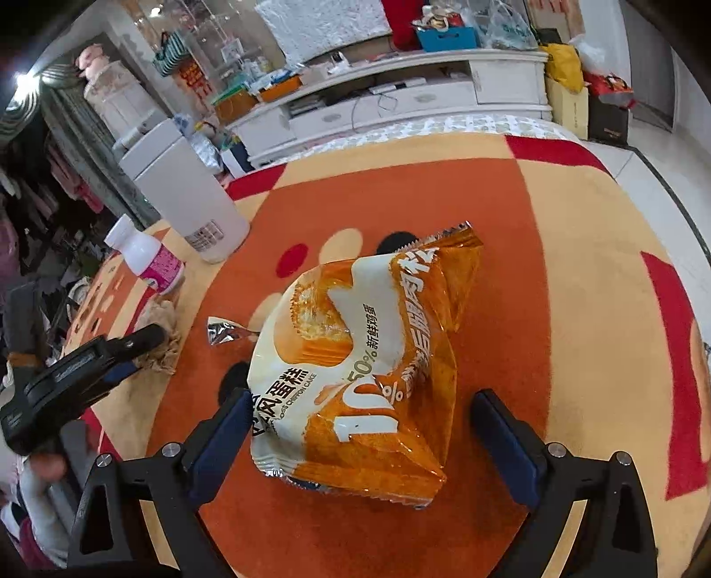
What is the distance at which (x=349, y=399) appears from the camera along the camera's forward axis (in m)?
0.089

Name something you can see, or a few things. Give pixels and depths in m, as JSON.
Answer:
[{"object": "snack bag", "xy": [360, 355], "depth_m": 0.106}]

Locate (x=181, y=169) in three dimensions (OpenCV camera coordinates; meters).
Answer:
(-0.152, -0.126, 0.175)

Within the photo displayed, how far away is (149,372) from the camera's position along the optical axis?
0.683 feet

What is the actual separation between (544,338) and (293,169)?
1.051ft

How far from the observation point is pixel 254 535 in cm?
10.4

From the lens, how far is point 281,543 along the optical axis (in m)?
0.099

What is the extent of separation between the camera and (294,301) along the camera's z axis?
0.402 feet

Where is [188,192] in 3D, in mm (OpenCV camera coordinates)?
(-150, -109, 191)

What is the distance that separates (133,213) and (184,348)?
2.458 metres

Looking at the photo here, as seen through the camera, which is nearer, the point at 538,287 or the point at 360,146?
the point at 538,287

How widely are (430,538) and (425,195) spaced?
21.3 centimetres

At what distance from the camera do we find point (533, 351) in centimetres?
10.9

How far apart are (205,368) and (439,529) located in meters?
0.182

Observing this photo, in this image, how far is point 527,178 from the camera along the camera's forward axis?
0.165 meters

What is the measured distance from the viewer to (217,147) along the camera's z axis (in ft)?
5.191

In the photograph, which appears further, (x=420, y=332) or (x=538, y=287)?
(x=538, y=287)

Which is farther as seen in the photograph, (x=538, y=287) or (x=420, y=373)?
(x=538, y=287)
